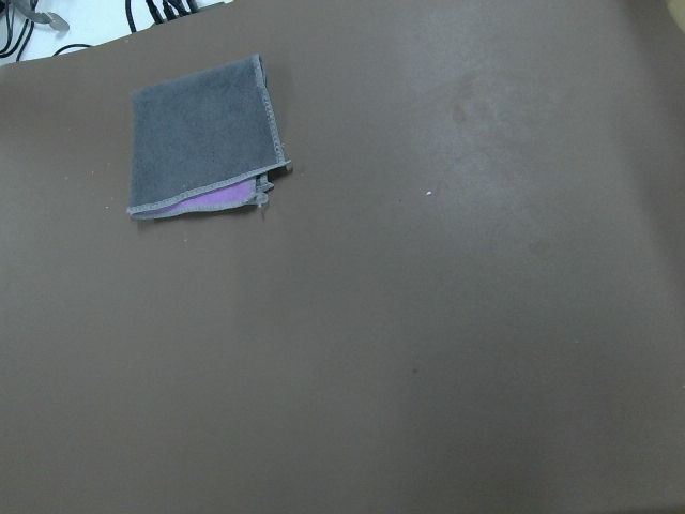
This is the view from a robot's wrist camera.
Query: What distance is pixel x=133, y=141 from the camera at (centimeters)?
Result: 41.4 cm
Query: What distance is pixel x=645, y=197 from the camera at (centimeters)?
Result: 31.1 cm
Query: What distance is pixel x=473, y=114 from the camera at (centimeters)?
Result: 35.6 cm
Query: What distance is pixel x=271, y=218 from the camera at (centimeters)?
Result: 37.3 cm
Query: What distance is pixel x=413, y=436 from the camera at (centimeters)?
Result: 30.7 cm
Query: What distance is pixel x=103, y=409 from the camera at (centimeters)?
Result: 36.5 cm
